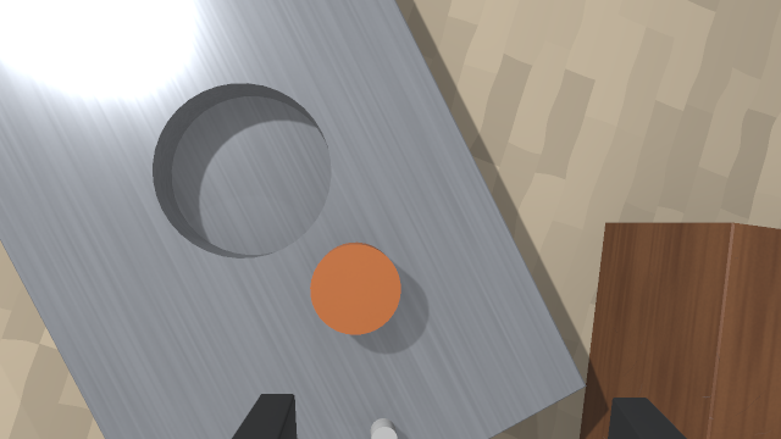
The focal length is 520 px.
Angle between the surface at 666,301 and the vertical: 0°
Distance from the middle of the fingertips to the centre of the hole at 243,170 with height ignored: 7.4 centimetres
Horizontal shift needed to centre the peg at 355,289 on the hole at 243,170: 4.5 centimetres
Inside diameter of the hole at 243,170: 5.0 centimetres
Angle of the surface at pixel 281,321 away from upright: 90°
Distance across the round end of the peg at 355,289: 2.4 centimetres
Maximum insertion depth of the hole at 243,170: 1.5 centimetres
